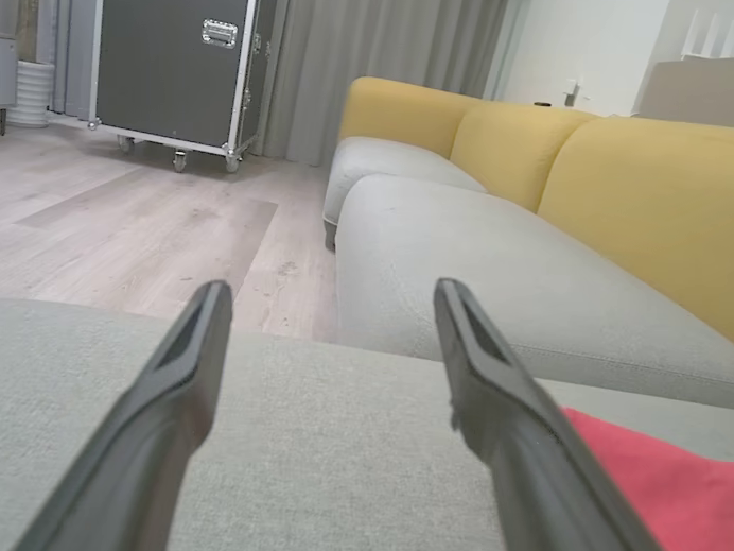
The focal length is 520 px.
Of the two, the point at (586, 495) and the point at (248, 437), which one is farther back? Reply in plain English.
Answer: That would be the point at (248, 437).
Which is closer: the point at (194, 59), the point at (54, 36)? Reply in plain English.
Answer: the point at (194, 59)
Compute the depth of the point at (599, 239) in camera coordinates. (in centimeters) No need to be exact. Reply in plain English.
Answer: 132 cm, roughly.
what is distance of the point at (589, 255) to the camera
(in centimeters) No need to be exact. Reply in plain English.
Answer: It's roughly 110 cm from the lens.
